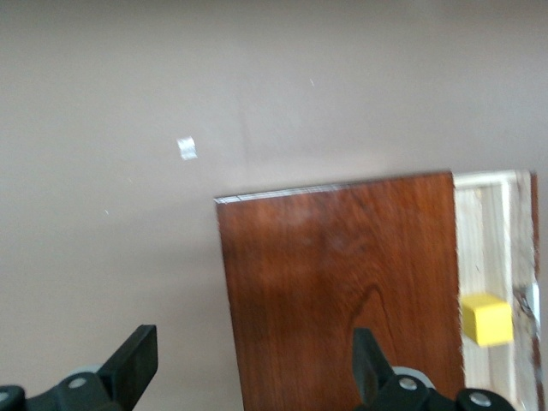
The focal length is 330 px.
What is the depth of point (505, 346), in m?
0.443
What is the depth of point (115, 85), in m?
0.518
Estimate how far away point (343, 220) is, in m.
0.352
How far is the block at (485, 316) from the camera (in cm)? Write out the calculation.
Real size ≈ 7.0 cm
Edge pixels: (484, 292), (488, 346)
Size in the image = √((488 − 484)² + (346 − 292)²) = 54 px
Depth = focal length × real size ÷ size in the image = 330 × 7.0 ÷ 54 = 42.8 cm
